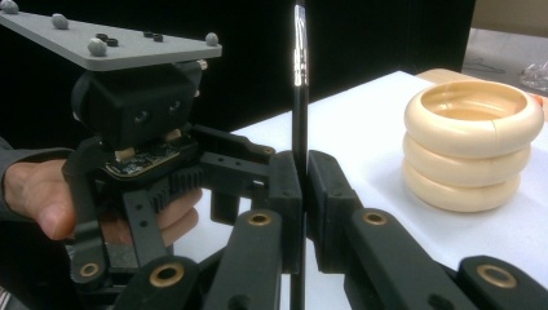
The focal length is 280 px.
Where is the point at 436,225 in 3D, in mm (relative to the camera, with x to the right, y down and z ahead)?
(153, 67, 263)

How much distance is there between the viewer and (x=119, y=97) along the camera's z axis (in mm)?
125

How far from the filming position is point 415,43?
41.82 inches

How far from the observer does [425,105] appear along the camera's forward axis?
27.3 centimetres

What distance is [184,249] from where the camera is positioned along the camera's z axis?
30.0 centimetres

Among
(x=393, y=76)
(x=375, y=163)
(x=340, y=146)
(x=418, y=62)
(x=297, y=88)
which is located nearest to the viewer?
(x=297, y=88)

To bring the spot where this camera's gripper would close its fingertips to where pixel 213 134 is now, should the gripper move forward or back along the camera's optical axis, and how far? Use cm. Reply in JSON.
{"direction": "forward", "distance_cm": 6.0}

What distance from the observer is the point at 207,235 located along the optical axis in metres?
0.31

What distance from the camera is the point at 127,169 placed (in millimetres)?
134

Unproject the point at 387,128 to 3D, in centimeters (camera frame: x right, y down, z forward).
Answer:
(16.2, -3.7, 40.1)

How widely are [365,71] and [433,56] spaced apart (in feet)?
1.14

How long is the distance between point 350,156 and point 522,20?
1.46m

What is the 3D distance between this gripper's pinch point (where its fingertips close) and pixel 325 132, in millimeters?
321

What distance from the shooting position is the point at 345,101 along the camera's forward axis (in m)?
0.49

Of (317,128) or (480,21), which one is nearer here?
(317,128)

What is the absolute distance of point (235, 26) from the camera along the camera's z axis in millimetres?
724

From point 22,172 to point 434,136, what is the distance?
1.060 feet

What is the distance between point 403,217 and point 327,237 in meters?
0.24

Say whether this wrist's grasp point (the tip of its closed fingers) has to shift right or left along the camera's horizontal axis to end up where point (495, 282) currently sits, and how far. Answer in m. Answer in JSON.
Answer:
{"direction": "right", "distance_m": 0.032}

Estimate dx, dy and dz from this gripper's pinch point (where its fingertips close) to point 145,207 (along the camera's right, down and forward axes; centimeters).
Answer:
(-6.5, 1.6, 1.0)

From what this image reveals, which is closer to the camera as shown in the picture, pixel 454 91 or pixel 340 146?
pixel 454 91

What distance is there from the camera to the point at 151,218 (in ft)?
0.39

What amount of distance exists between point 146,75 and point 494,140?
247 mm

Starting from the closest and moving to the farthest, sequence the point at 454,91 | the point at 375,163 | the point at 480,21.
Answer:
1. the point at 454,91
2. the point at 375,163
3. the point at 480,21

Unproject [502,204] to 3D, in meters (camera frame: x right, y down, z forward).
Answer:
(0.218, 0.048, 0.266)

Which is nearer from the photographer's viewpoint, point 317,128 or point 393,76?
point 317,128

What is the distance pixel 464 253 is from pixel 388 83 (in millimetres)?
349
